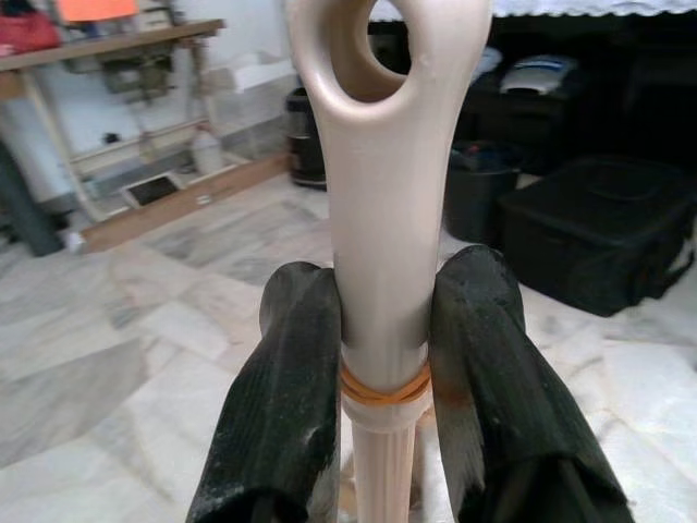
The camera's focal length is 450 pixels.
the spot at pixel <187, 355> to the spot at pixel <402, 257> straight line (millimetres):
1227
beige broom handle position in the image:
<382, 217>
